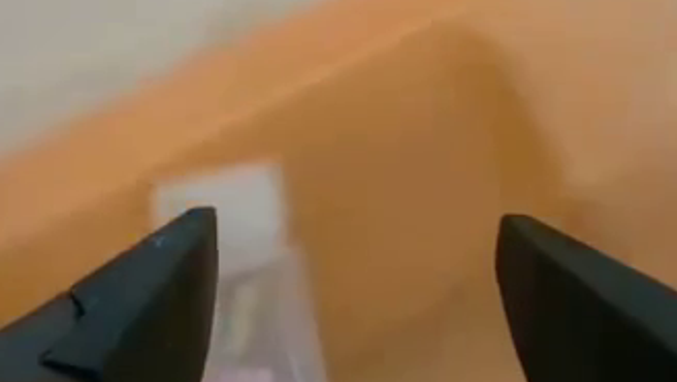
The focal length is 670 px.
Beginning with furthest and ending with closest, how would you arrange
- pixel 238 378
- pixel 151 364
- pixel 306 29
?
1. pixel 306 29
2. pixel 238 378
3. pixel 151 364

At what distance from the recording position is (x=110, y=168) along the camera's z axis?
0.584 feet

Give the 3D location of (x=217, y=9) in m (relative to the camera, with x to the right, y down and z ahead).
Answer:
(-0.034, -0.050, 0.181)

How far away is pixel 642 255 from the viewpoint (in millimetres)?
201

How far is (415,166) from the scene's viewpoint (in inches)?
7.49

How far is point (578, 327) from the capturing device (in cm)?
8.4

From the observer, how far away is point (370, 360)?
0.623 feet

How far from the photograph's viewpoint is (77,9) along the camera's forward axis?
175mm

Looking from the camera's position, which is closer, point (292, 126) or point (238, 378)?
point (238, 378)

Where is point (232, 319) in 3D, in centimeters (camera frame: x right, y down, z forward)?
(-2.6, 3.0, 16.2)

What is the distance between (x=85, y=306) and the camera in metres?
0.074

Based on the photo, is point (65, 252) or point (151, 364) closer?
point (151, 364)

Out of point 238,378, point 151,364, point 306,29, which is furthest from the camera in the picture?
point 306,29

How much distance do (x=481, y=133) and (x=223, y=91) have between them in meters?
0.074

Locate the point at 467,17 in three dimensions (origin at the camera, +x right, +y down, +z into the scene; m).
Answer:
(0.037, -0.050, 0.191)

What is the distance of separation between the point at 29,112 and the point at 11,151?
0.012 meters

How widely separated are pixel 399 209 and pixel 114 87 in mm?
85

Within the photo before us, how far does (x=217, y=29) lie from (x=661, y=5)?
0.132 meters

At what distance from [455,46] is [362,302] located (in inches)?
3.03

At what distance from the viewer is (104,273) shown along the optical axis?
0.273ft

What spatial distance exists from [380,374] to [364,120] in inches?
2.77

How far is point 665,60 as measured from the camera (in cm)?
20.1

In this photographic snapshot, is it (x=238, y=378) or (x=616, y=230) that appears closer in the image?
(x=238, y=378)
